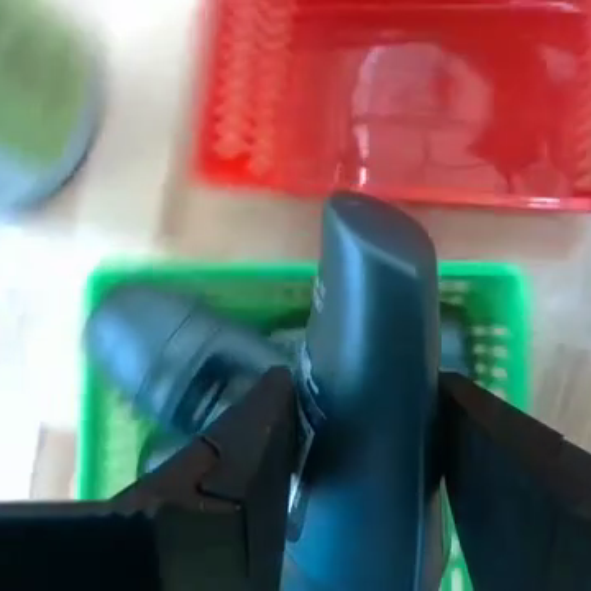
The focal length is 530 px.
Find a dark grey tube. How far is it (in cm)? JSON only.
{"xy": [371, 355], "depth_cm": 8.6}
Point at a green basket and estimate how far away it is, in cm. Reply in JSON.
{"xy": [483, 335], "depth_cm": 18.2}
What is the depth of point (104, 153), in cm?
26.0
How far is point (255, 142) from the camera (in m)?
0.220
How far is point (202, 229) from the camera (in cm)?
24.7
